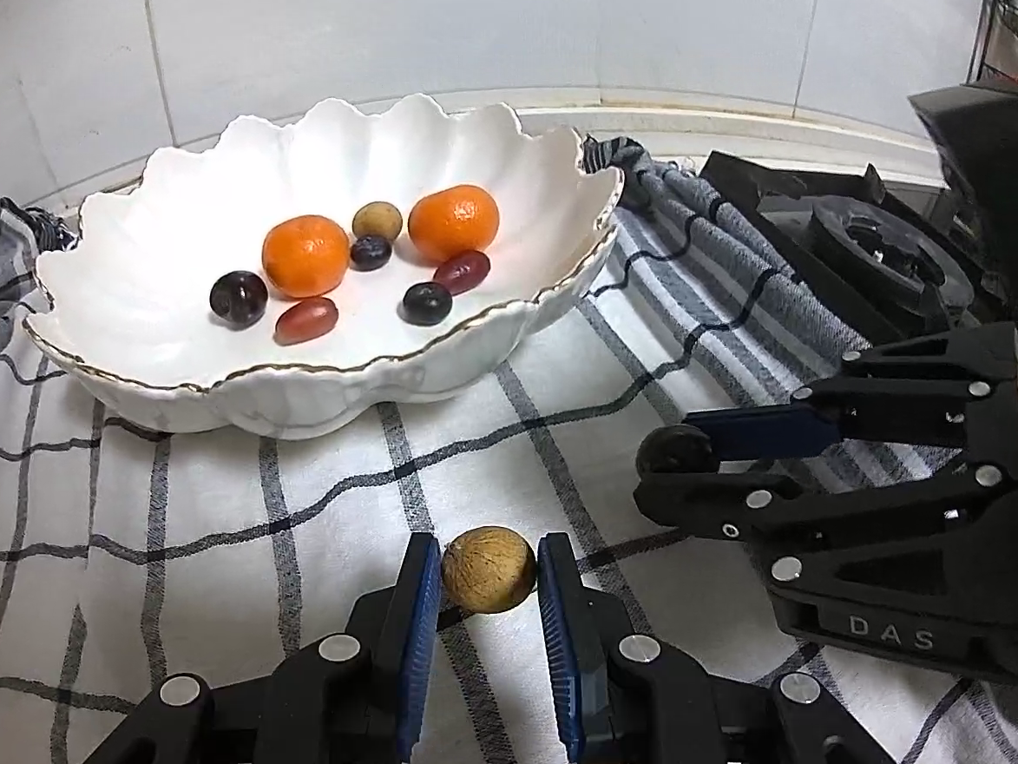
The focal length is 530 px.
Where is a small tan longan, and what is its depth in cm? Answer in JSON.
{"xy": [488, 569], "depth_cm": 11.7}
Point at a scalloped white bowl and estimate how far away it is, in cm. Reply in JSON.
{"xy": [165, 396], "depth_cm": 13.7}
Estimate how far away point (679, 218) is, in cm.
27.8
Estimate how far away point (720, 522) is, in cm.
13.5
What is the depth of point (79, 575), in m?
0.16
